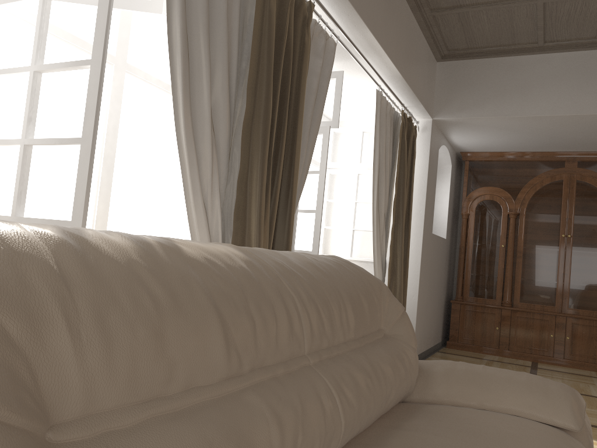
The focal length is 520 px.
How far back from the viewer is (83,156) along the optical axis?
1723 millimetres

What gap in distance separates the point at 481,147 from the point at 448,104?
1.19m

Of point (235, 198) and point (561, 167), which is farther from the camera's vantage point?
point (561, 167)

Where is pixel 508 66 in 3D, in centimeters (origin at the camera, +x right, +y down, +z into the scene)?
(189, -142, 465)

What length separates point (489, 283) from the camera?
5894 mm

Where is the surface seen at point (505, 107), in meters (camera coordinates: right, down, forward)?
(1.85, -1.05, 4.63)

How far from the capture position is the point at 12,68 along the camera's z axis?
193 cm

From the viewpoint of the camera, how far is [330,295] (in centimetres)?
134

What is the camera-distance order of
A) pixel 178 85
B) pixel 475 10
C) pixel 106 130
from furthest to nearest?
1. pixel 475 10
2. pixel 106 130
3. pixel 178 85

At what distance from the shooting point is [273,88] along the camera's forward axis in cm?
233

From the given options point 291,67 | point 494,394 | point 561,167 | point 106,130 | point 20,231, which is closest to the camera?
point 20,231

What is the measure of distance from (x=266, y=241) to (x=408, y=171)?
105 inches

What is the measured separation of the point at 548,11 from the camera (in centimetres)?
390

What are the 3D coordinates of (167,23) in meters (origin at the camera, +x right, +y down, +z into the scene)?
(-0.46, -0.71, 1.82)

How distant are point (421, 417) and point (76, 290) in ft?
3.65

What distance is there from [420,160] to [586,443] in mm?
3586

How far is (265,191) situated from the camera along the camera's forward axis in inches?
89.6

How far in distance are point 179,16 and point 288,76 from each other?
0.75 m

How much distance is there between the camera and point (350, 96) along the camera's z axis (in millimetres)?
4465

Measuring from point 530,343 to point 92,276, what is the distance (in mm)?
5799

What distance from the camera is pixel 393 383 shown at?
1.44 meters

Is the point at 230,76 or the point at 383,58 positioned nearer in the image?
the point at 230,76
